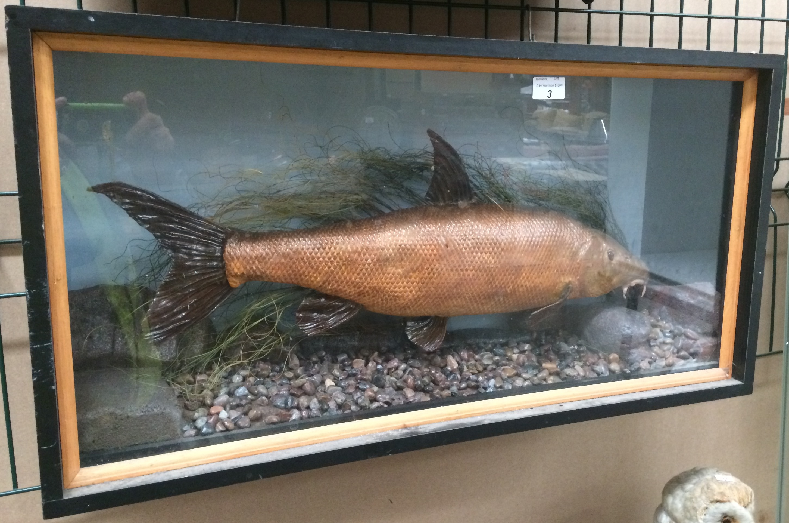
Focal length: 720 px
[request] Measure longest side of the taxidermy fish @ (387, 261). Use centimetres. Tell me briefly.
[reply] close to 76.0 centimetres
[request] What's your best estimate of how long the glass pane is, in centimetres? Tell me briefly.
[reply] Around 90.4 centimetres long.
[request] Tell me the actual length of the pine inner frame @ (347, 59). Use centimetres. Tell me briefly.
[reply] Looks like 85.6 centimetres.
